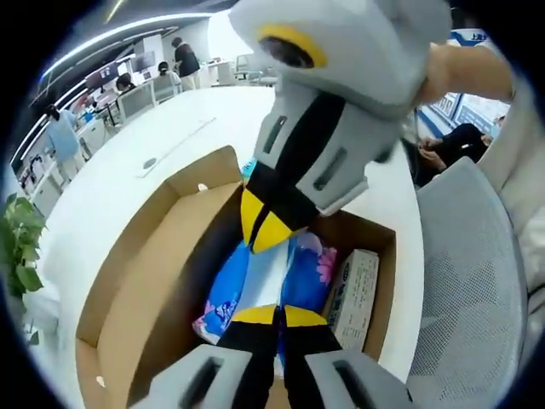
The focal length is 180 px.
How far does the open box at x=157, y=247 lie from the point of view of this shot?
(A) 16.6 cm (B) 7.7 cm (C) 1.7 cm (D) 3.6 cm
A

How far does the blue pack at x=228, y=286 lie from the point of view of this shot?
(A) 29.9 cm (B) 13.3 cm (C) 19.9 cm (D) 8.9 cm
B

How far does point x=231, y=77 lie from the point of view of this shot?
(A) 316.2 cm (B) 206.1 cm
A

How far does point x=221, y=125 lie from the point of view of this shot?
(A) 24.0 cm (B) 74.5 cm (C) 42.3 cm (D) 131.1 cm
C

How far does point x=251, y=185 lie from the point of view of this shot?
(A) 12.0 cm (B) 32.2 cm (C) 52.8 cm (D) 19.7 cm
A

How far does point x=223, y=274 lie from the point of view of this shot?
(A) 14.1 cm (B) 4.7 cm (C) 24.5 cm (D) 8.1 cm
A

